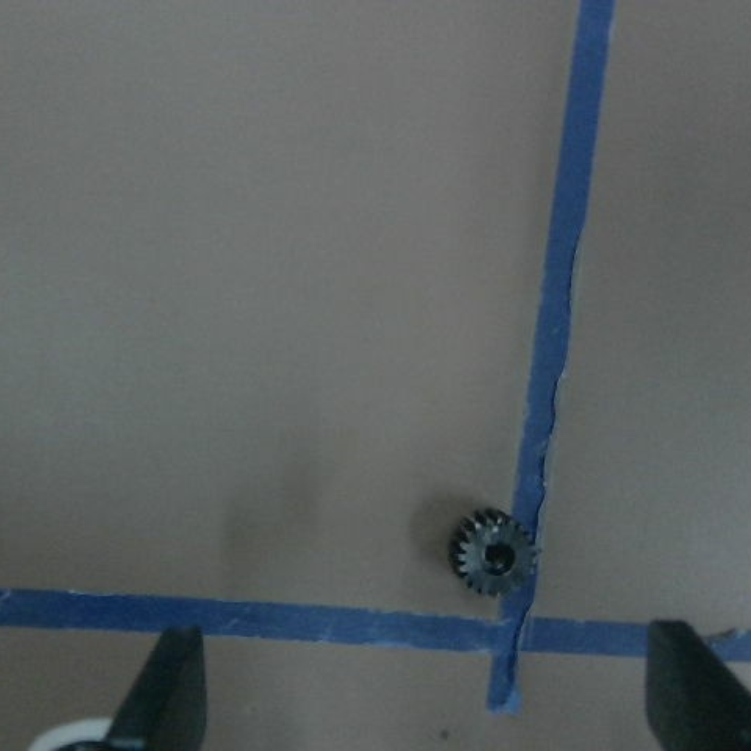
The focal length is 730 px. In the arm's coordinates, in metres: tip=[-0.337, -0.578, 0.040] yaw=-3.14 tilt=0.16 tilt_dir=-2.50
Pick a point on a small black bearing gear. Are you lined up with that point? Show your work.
Small black bearing gear: pixel (493, 554)
Going straight down, the gripper lands at: (392, 585)
Gap right in the picture ≈ 0.027 m
Gap up in the picture ≈ 0.008 m
Picture right, in the arm's axes = (cos(yaw), sin(yaw)) = (cos(-3.14), sin(-3.14)) = (-1.000, -0.002)
Picture up, in the arm's axes = (-sin(yaw), cos(yaw)) = (0.002, -1.000)
Move = gap right × picture right + gap up × picture up = 0.027 × (-1.000, -0.002) + 0.008 × (0.002, -1.000) = (-0.027, -0.008) m
Goal = tip + move = (-0.337, -0.578) + (-0.027, -0.008) = (-0.364, -0.586) m
Length of the move = √((-0.027)² + (-0.008)²) = 0.028 m
Lined up (within 0.02 m)? 0.028 ≥ 0.02, so no
